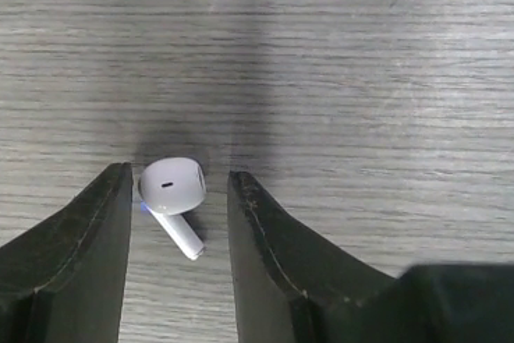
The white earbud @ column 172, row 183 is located 0.005m from the end effector's fingertips.
